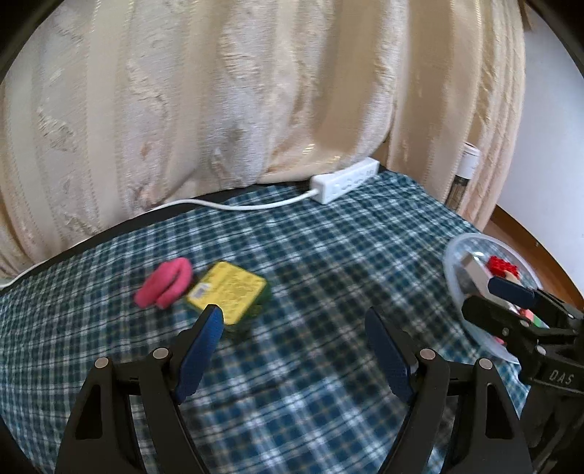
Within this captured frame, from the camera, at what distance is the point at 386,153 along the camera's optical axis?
49.4 cm

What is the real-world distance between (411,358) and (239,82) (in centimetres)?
30.6

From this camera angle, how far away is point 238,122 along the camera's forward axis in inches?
10.29

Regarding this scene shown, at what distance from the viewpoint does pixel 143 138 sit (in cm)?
25.9

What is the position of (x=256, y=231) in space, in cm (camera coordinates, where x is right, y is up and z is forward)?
(-5.2, 2.2, 31.8)

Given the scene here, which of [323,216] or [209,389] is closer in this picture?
[209,389]

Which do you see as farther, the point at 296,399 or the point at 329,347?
the point at 329,347

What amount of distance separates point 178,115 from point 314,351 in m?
0.353

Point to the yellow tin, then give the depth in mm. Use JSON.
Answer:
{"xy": [228, 288], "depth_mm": 206}

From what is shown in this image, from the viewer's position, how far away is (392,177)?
44.2 cm

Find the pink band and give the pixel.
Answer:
[164,283]

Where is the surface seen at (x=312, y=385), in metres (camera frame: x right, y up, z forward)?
(0.017, -0.119, 0.165)

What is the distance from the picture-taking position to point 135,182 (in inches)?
11.59

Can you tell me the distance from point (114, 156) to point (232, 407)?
1.229 ft

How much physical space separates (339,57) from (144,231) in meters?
0.455

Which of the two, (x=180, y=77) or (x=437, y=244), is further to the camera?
(x=437, y=244)

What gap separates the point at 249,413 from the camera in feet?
0.470

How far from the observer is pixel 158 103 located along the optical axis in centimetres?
23.7

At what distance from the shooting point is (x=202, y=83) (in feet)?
0.697

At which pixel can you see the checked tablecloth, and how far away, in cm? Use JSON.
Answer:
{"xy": [310, 255], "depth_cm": 28.3}
